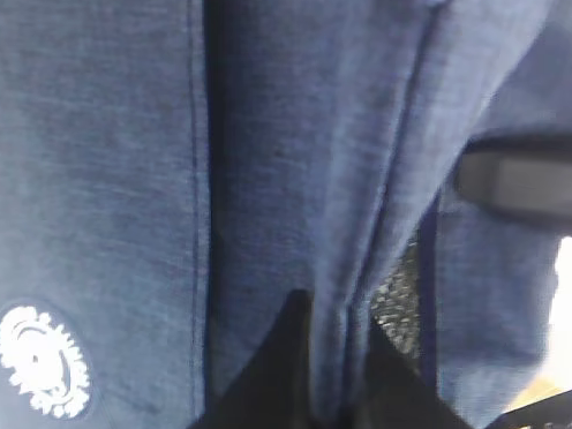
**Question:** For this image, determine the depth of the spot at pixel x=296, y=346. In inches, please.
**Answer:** 3.7 in.

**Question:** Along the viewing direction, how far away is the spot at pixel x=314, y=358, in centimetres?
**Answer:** 9.2 cm.

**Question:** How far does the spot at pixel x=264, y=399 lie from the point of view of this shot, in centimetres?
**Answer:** 8.0 cm.

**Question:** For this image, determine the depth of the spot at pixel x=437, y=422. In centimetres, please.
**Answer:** 7.3 cm.

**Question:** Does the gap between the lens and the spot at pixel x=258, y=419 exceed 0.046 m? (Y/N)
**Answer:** Y.

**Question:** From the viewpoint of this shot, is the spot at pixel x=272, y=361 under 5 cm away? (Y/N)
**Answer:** N.

